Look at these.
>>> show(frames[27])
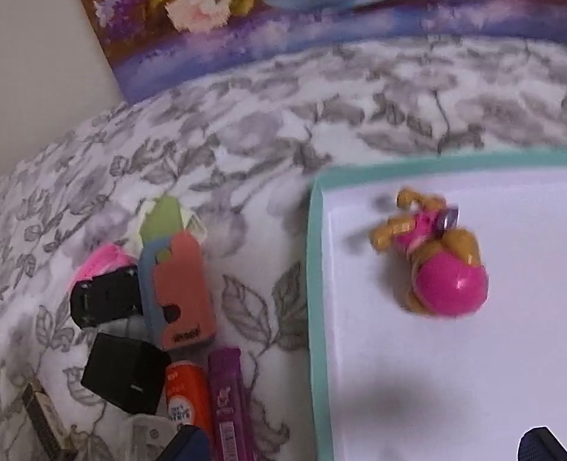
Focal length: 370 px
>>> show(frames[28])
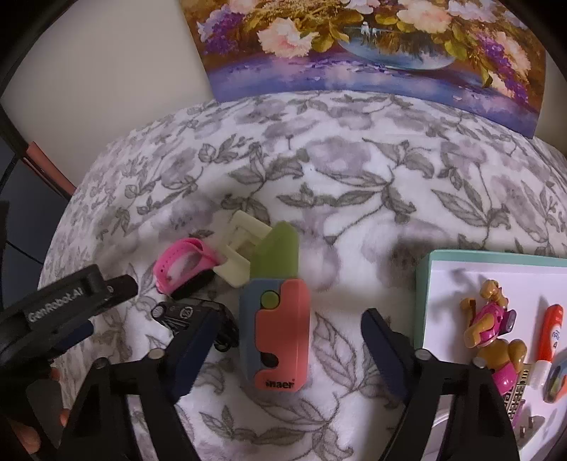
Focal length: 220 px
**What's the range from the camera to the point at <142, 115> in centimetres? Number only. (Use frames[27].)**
45.4

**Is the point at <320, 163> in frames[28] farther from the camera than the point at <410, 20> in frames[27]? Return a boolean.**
False

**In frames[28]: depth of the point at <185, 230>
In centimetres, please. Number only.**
20.3

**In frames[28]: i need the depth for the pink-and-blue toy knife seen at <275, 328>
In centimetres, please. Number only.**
11.7

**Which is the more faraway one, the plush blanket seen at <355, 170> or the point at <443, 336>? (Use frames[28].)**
plush blanket seen at <355, 170>

